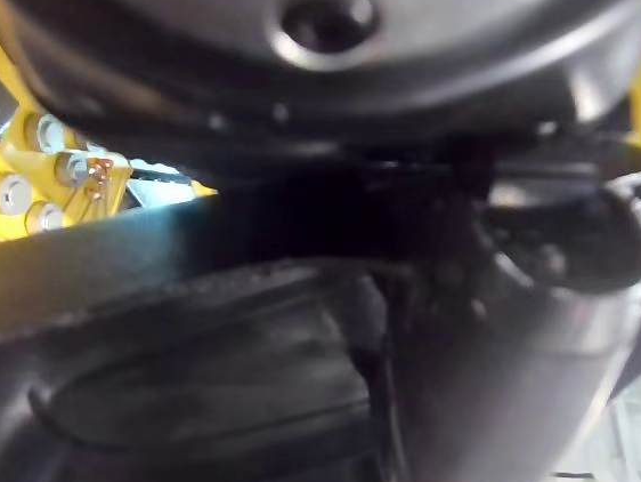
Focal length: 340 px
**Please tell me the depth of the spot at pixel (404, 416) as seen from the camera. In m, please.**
About 0.056 m.

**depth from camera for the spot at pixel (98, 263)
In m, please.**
About 0.049 m.

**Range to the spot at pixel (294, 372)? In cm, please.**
About 11.0 cm.

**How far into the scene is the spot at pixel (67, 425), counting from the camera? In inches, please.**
About 4.5 in.

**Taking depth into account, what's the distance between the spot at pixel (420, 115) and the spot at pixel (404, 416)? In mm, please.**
About 47 mm.

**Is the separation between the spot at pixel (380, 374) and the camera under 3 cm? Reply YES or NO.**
NO.

